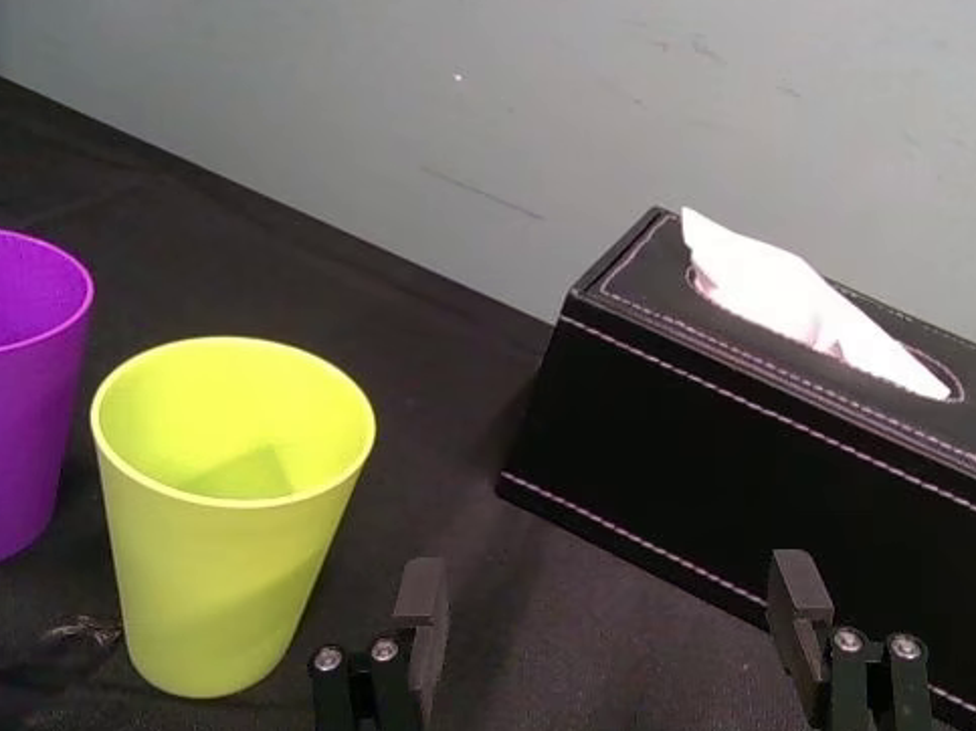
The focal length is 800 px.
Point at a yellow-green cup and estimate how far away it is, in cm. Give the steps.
Pixel: (233, 439)
Edge pixels: (219, 337), (272, 670)
Size in the image = √((272 - 219)² + (670 - 337)²) = 337 px
Real size ≈ 9.3 cm
Depth = focal length · real size / size in the image = 800 · 9.3 / 337 = 22.1 cm
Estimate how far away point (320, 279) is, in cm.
41.3
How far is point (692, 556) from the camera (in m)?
0.30
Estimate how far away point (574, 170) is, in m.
0.68
